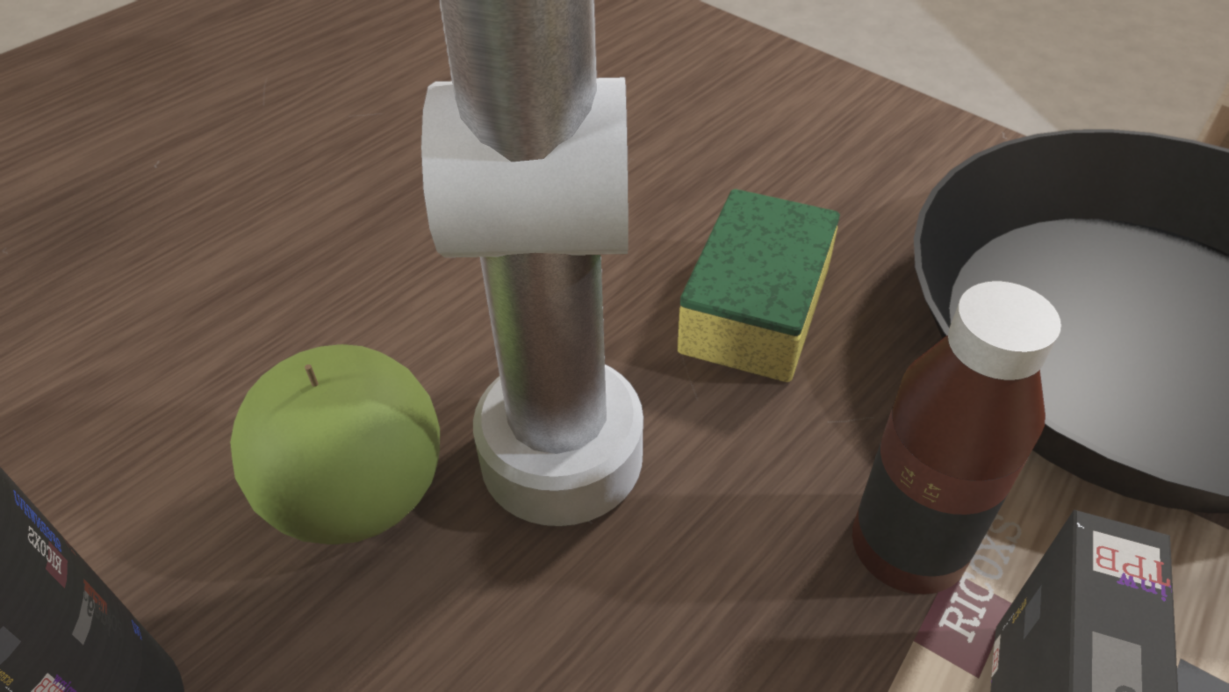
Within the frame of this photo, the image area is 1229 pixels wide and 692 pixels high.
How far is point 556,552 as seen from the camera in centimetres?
38.1

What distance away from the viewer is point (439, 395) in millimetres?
439

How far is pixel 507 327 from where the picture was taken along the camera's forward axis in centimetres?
32.3

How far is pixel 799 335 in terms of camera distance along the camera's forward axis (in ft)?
1.371

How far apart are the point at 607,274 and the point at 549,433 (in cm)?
15.2

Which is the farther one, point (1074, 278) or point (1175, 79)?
point (1175, 79)

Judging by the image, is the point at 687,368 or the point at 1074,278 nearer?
the point at 687,368

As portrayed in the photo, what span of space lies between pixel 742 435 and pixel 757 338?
45mm

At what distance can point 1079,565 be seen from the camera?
0.278 meters

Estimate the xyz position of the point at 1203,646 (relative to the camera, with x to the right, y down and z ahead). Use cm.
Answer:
(22.6, 11.5, 34.9)

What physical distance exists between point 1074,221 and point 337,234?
0.415 m

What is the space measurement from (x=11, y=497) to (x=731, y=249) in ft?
1.017

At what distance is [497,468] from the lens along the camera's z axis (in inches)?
14.61

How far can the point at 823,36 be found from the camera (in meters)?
2.491

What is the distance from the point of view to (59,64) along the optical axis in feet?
2.125

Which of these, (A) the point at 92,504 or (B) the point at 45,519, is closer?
(B) the point at 45,519

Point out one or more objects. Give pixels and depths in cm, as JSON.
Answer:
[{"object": "sponge", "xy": [757, 284], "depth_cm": 43.0}]

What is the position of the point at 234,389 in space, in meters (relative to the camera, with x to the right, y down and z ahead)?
(-0.184, 0.021, 0.443)
